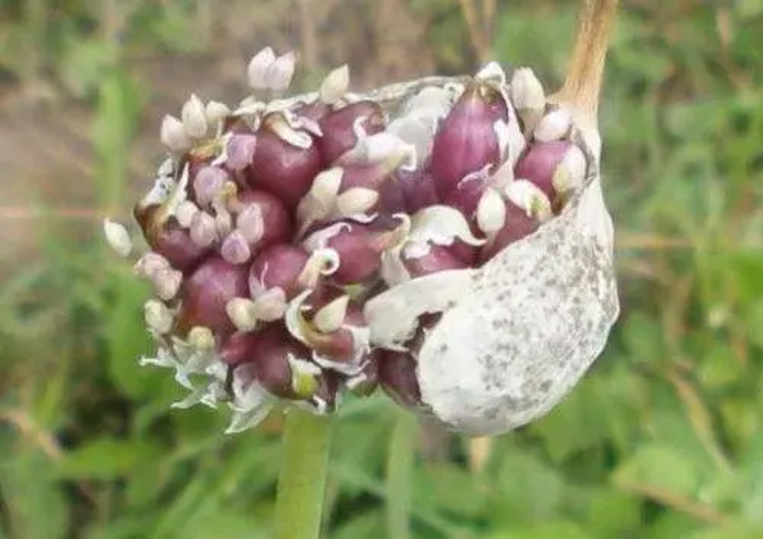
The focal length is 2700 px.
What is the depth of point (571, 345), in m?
0.249
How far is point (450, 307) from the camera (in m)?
0.243
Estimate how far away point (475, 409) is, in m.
0.248
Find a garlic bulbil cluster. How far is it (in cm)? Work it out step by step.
Position in the image: (379, 246)
Edge pixels: (109, 242), (608, 251)
Size in pixels = √((608 - 109)² + (251 - 242)²) = 499 px
Physical size ≈ 4.5 cm
Depth = focal length × physical size / size in pixels = 2700 × 4.5 / 499 = 24.3 cm
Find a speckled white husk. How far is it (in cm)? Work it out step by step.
Position in the image: (513, 318)
Edge pixels: (428, 406), (611, 220)
Size in pixels = √((611 - 428)² + (406 - 220)²) = 261 px
Physical size ≈ 2.4 cm
Depth = focal length × physical size / size in pixels = 2700 × 2.4 / 261 = 24.8 cm
